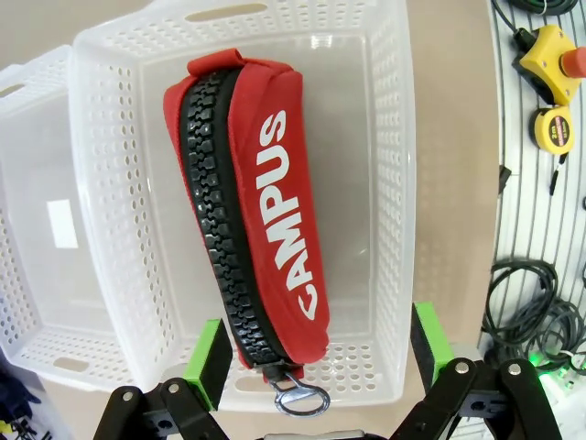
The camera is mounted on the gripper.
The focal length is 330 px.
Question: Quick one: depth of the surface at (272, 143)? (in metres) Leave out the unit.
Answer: 0.183

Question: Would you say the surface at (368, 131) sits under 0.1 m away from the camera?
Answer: nope

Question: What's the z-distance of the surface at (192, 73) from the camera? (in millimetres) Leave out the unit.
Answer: 166

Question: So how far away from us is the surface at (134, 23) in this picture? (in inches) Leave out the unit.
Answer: 6.5

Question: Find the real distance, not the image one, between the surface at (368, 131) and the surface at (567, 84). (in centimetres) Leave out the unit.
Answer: 29.2

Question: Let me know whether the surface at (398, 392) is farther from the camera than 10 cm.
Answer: yep

